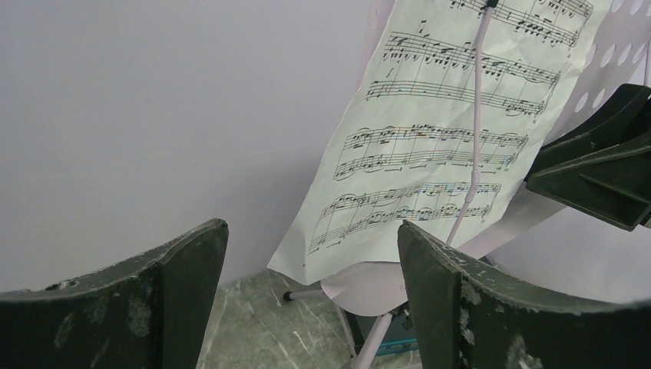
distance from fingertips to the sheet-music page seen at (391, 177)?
About 68 millimetres.
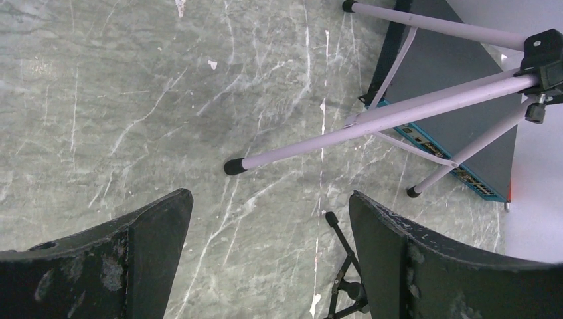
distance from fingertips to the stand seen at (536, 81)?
About 239 millimetres.
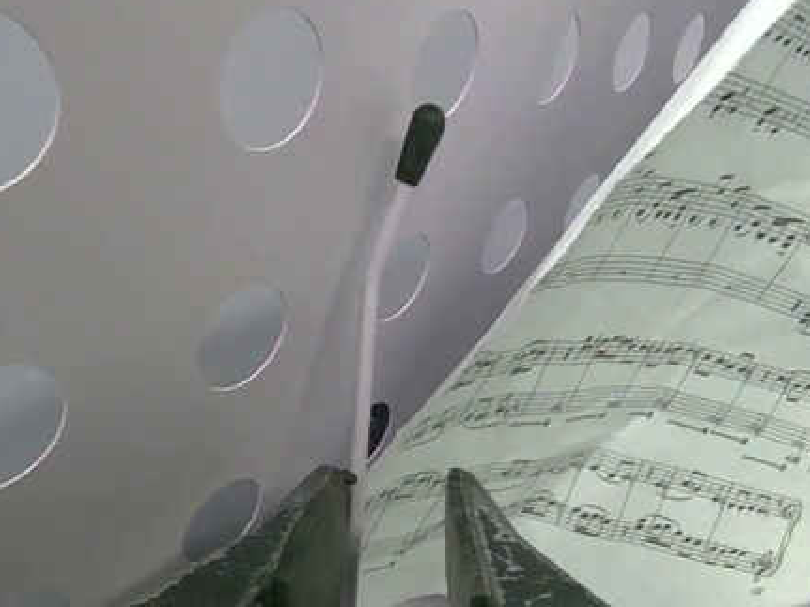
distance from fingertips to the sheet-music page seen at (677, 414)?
About 131 millimetres.
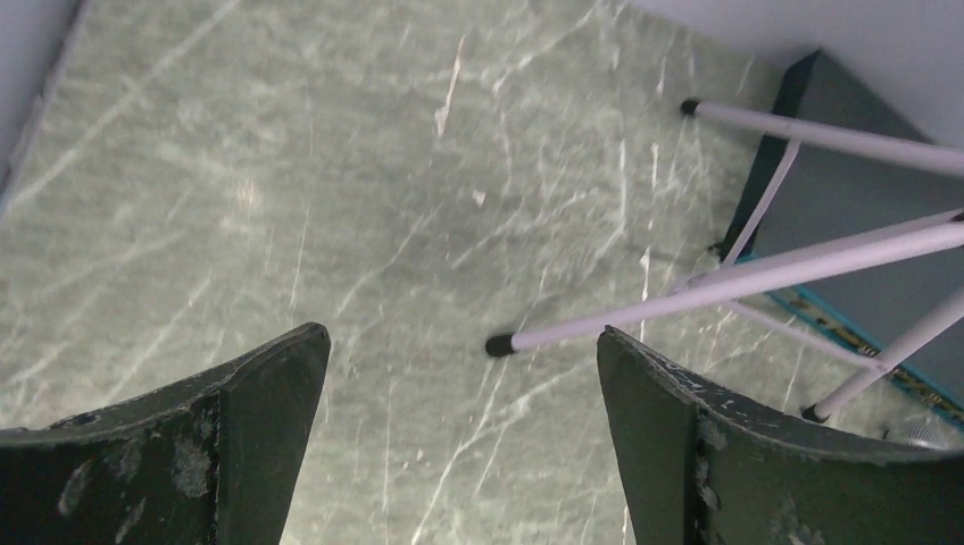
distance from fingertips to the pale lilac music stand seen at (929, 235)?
About 261 millimetres.
